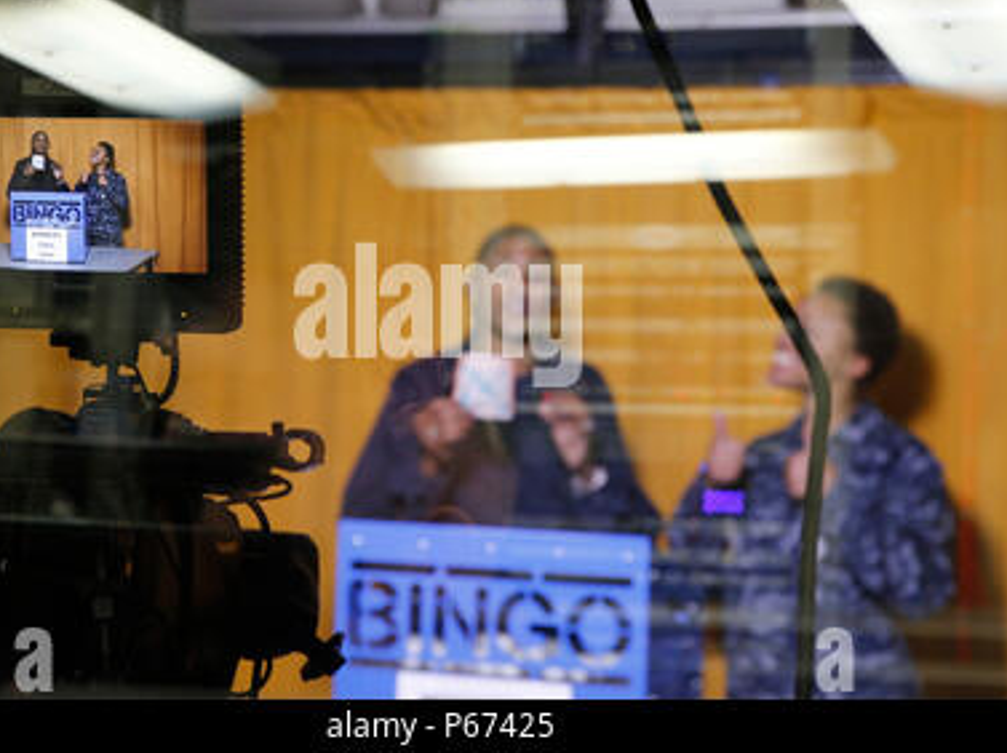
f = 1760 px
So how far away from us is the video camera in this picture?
2.13 m

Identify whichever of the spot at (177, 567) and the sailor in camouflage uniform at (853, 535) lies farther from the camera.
the sailor in camouflage uniform at (853, 535)

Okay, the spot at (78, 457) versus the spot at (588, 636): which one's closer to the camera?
the spot at (78, 457)

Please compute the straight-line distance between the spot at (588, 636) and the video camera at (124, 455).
0.74 m

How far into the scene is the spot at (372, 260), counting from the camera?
2.22 m

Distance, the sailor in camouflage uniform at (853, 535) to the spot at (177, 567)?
1.49 m

